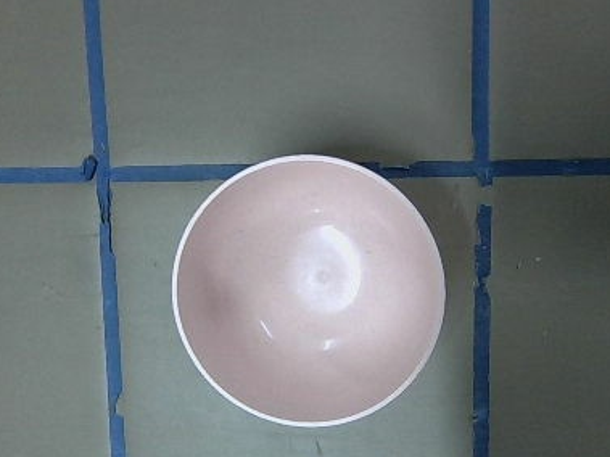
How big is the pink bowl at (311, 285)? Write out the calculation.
True size ~ 14.9 cm
Edges: (173, 291), (443, 291)
Size in pixels = 443 - 173 = 270 px
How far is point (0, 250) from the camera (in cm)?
48.5
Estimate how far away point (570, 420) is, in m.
0.47
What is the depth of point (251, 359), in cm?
44.9
